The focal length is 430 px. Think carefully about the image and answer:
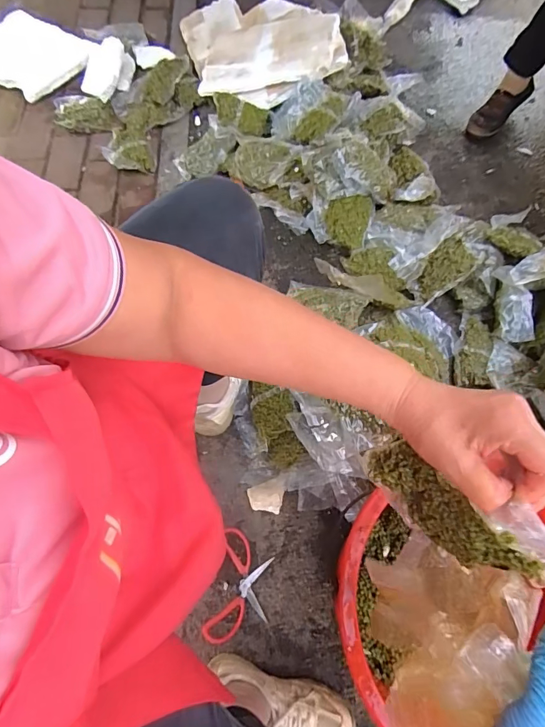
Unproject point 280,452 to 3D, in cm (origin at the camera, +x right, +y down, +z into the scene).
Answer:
(1.5, 16.8, 78.3)

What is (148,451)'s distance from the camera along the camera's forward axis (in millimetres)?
459

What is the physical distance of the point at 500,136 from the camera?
1212mm

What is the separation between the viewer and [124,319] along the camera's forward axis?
11.26 inches

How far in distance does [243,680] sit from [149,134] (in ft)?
4.195

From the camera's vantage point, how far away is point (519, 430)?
260 millimetres

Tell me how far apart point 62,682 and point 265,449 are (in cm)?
59.7

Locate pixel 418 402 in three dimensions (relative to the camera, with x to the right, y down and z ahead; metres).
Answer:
(0.102, 0.028, 0.298)

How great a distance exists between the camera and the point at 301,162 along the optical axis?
1016 millimetres

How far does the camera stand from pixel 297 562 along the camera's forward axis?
754 mm

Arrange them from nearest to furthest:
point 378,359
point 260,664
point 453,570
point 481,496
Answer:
point 481,496
point 378,359
point 453,570
point 260,664

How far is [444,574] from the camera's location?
1.391 ft

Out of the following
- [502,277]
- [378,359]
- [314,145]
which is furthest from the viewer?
[314,145]

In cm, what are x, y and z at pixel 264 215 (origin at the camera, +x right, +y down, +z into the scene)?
(-2.0, -36.1, 108.1)

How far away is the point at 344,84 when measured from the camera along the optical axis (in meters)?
1.171

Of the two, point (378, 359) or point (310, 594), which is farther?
point (310, 594)

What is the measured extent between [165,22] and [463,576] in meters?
1.725

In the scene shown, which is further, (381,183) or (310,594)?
(381,183)

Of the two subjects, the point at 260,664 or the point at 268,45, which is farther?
the point at 268,45

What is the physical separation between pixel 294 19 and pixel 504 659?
147.3cm

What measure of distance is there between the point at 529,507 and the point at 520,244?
2.770 ft

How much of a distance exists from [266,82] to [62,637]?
129.7 cm

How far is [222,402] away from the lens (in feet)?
2.615
